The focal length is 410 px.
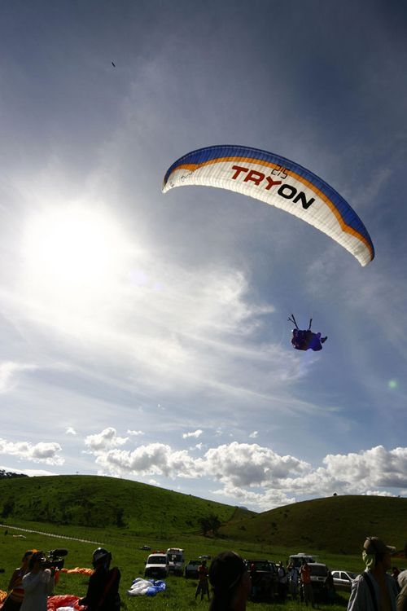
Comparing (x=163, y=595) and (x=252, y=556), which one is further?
(x=252, y=556)

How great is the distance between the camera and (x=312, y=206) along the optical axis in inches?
685

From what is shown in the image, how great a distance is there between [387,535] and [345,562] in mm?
24222

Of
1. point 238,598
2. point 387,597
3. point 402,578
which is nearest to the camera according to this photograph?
point 238,598

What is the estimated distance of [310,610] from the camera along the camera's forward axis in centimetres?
1705

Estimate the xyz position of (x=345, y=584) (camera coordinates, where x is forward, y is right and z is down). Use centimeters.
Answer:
(2481, 869, 1706)

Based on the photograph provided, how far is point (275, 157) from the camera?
667 inches

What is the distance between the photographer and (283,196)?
58.7 ft

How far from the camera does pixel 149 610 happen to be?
14.4 m

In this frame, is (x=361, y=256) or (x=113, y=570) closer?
(x=113, y=570)

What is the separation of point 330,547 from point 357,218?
75.9m

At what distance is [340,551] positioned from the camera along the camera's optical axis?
2808 inches

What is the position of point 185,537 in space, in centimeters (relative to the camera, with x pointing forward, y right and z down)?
(7888, -341, 4506)

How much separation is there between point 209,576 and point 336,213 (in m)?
16.1

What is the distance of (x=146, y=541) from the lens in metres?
67.2

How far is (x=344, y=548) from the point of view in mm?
72250

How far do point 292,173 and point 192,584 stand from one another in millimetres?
23448

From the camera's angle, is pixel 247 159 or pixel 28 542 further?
pixel 28 542

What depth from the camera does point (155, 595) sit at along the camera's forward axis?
1853 cm

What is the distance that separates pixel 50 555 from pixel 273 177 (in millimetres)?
15523

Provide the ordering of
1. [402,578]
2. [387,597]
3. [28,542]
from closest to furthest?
1. [387,597]
2. [402,578]
3. [28,542]

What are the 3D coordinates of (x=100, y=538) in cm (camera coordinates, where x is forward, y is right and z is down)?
(6394, -1624, 3678)

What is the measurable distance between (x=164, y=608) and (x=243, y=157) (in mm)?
18082
